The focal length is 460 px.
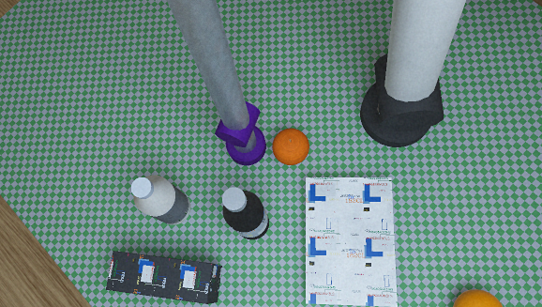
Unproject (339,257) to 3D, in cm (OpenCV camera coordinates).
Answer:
(11.2, 17.0, 75.8)

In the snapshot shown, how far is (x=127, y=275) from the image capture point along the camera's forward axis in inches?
27.98

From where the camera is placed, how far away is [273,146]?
804 millimetres

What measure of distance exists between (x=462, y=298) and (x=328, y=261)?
206 millimetres

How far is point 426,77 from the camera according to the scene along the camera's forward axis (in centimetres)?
62.0

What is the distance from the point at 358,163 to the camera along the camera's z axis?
82.9 centimetres

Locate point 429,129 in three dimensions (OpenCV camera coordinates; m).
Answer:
(0.267, -0.041, 0.806)

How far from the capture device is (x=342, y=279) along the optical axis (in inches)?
29.45

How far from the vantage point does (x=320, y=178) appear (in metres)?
0.796

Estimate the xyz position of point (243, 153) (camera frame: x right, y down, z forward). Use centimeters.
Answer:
(-4.9, 0.0, 81.2)

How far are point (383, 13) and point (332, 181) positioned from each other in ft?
1.152

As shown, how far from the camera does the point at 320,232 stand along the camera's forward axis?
30.35 inches

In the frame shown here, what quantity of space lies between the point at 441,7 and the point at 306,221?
0.416 meters

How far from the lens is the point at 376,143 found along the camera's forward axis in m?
0.838

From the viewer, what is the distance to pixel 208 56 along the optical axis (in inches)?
18.62
